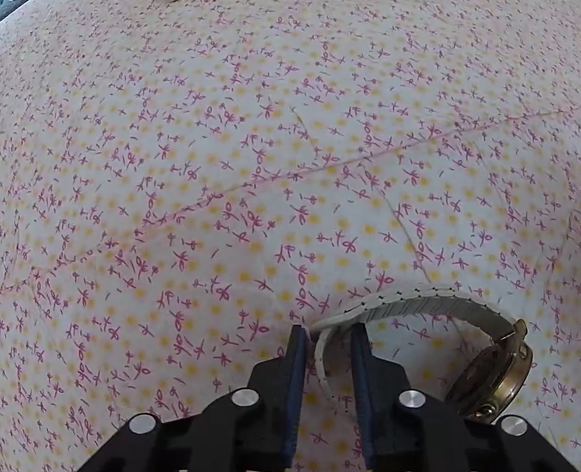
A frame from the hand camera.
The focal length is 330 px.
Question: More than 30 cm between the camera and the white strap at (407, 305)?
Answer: no

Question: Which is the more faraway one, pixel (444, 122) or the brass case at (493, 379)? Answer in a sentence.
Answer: Between pixel (444, 122) and the brass case at (493, 379), the object deeper in the scene is pixel (444, 122).

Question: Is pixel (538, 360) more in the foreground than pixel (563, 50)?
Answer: yes

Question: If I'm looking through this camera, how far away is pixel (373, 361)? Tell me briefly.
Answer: Measured from the camera, pixel (373, 361) is 9.1 cm away.

